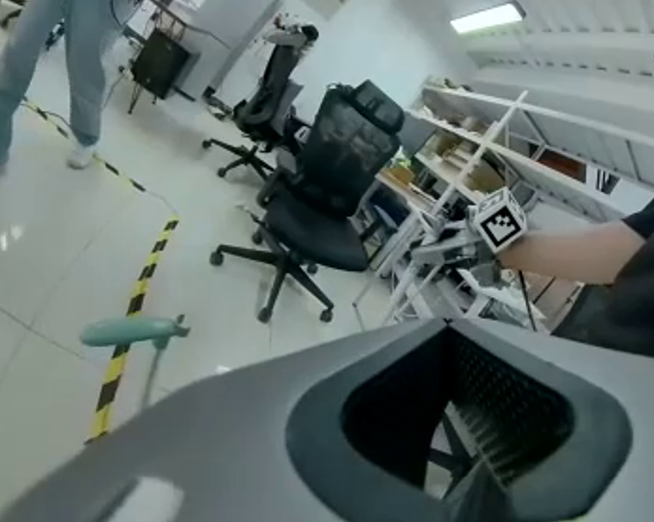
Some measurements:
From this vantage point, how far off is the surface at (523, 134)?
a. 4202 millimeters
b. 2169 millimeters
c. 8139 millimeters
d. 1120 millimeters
b.
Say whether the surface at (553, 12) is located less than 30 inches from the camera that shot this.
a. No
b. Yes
a.
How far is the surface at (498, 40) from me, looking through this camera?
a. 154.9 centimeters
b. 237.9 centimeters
b.
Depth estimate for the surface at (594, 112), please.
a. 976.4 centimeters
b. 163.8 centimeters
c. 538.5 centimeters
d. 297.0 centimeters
b.
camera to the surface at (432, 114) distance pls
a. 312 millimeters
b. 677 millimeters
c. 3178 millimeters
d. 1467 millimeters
c.
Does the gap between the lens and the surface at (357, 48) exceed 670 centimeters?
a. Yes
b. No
b.
